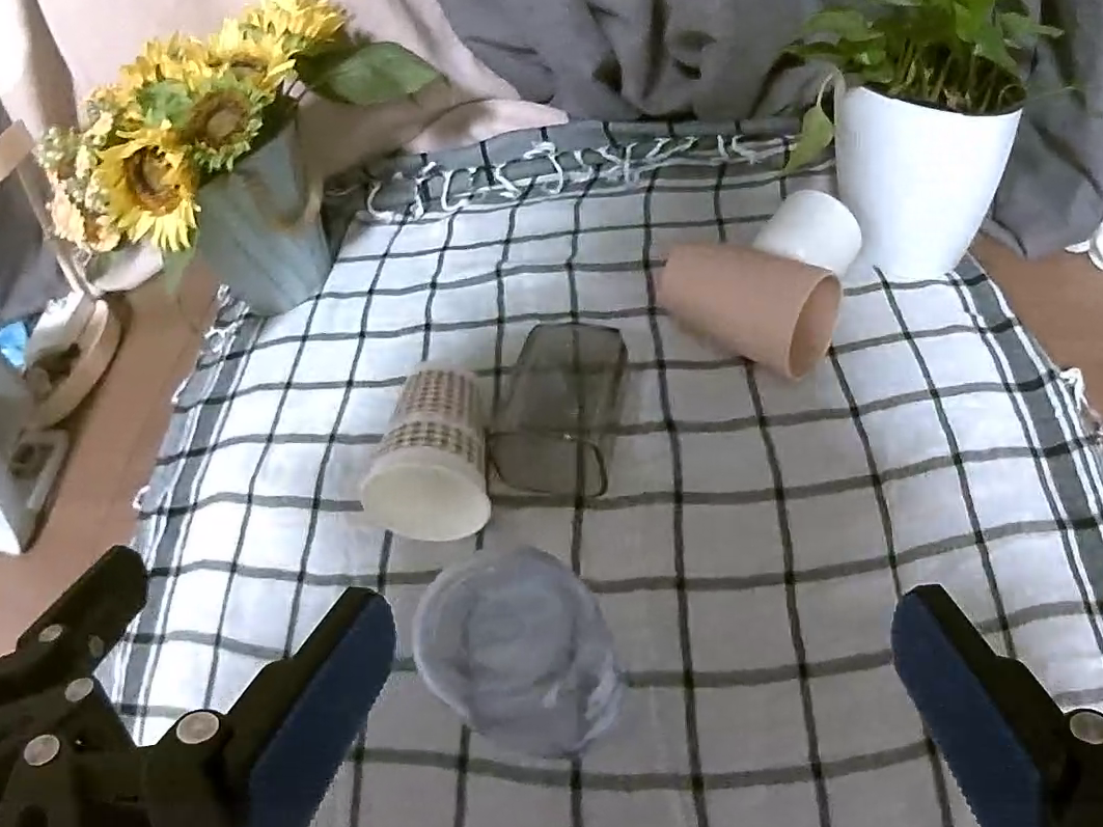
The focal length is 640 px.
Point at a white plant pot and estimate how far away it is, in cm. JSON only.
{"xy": [925, 188], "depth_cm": 39.3}
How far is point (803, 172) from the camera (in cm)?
55.1
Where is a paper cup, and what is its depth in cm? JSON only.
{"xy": [432, 458], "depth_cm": 32.0}
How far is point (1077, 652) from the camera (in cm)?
27.4
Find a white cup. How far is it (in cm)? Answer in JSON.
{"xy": [805, 229], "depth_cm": 42.2}
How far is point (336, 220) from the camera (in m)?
0.570
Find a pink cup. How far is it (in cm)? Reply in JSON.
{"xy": [753, 312], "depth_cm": 38.1}
